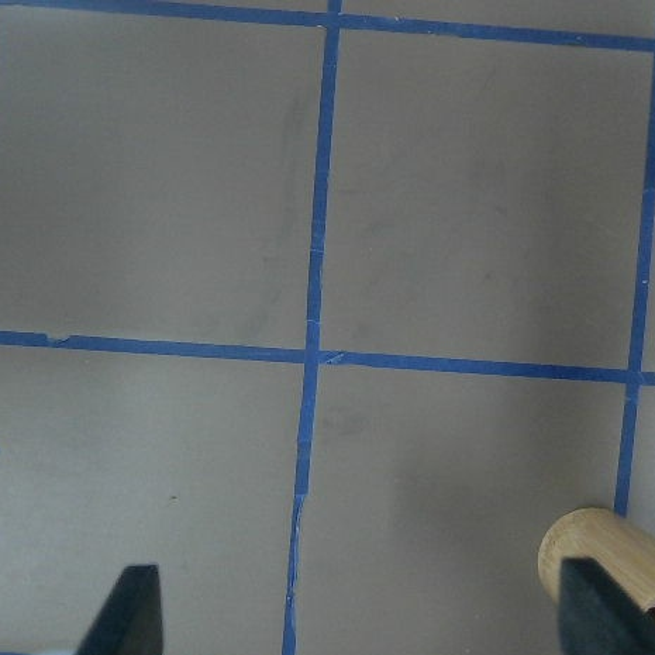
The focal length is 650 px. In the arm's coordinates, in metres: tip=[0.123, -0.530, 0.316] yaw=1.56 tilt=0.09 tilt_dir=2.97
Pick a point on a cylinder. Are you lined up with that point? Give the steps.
Cylinder: at (650, 569)
Going straight down, the gripper lands at: (319, 418)
Error right in the image ~ 0.189 m
Error up in the image ~ -0.081 m
Image right, in the arm's axes = (cos(yaw), sin(yaw)) = (cos(1.56), sin(1.56)) = (0.011, 1.000)
Image up, in the arm's axes = (-sin(yaw), cos(yaw)) = (-1.000, 0.011)
Move = error right * image right + error up * image up = 0.189 * (0.011, 1.000) + (-0.081) * (-1.000, 0.011) = (0.083, 0.188) m
Target = tip + move = (0.123, -0.530) + (0.083, 0.188) = (0.206, -0.342) m
Distance to move = sqrt(0.083**2 + 0.188**2) = 0.206 m
Lined up (within 0.02 m)? 0.206 >= 0.02, so no
